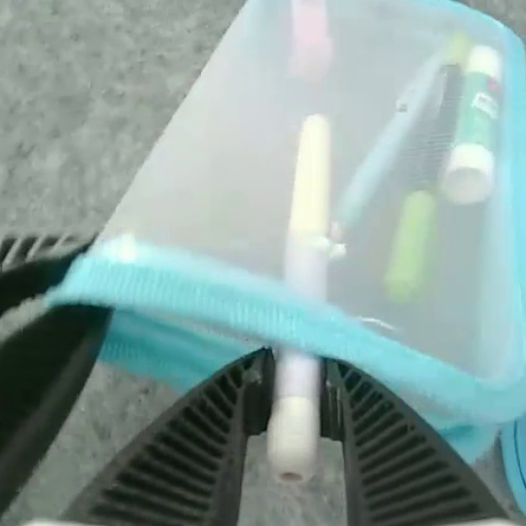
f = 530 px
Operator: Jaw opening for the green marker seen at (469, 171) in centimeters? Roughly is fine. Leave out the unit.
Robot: 2
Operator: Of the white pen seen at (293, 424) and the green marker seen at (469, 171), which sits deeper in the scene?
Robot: green marker
